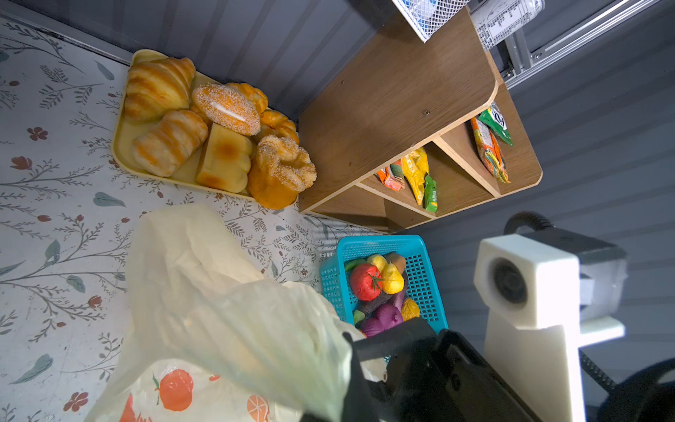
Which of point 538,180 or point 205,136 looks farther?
point 538,180

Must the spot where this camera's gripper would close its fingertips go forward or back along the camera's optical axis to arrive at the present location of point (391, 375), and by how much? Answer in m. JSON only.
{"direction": "forward", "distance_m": 0.066}

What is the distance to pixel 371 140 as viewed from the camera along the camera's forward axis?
40.7 cm

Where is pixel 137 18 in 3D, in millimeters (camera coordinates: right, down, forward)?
(-313, -282, 369)

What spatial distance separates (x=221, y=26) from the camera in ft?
1.312

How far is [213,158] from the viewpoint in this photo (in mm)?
378

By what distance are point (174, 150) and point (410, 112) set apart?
1.162 feet

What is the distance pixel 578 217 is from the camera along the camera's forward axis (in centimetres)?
49.9

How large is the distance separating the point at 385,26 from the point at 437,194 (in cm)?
38.2

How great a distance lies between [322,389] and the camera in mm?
68

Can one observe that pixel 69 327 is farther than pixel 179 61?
No

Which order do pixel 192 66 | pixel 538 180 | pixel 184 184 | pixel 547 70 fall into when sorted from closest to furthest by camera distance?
1. pixel 184 184
2. pixel 192 66
3. pixel 538 180
4. pixel 547 70

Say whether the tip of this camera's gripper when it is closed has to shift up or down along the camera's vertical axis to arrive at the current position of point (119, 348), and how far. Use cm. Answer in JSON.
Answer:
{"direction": "down", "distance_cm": 10.2}

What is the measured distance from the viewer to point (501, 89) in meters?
0.563

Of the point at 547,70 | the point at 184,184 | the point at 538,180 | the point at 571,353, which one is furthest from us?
the point at 547,70

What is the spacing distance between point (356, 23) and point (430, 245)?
0.566 m

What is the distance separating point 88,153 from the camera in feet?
1.034

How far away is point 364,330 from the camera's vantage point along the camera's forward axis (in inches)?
19.51

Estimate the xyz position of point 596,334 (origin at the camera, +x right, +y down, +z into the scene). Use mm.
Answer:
(104, 47, 95)

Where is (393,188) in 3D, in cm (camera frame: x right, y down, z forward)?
(11.8, -4.5, 50.0)

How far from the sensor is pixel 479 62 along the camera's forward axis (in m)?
0.294

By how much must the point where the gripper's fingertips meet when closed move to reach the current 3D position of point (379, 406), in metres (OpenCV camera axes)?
(0.027, 0.067, 0.058)

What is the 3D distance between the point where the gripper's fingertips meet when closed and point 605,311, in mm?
109

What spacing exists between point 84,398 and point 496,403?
1.274 ft

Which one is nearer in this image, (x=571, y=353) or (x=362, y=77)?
(x=571, y=353)

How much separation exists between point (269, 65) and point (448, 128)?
373 millimetres

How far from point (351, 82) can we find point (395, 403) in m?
0.489
